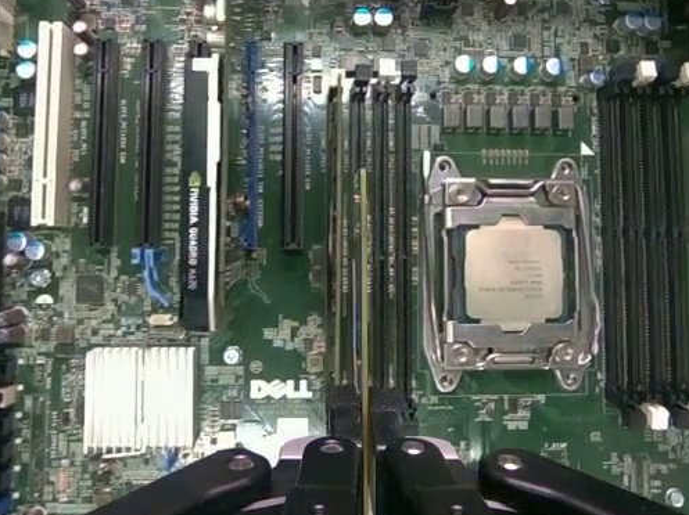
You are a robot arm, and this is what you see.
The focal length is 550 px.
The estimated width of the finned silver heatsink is 45 millimeters.
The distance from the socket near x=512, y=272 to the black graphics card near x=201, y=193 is 140 millimeters.
